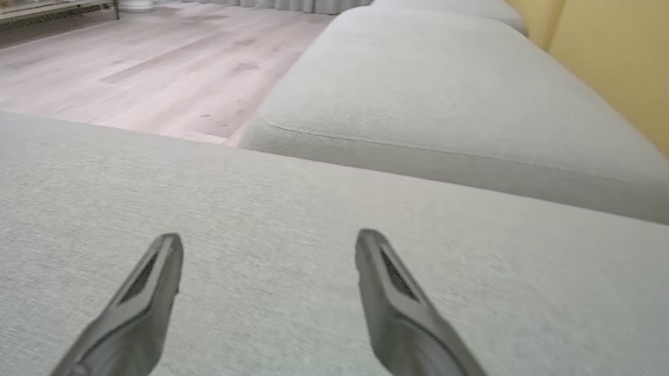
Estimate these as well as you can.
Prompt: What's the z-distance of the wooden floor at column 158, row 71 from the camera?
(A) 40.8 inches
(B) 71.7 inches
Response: (B)

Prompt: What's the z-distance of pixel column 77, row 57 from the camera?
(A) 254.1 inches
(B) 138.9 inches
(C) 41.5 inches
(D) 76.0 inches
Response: (D)

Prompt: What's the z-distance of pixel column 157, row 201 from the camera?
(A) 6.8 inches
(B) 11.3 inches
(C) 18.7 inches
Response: (B)

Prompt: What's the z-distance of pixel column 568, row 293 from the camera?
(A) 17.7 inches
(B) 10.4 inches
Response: (B)

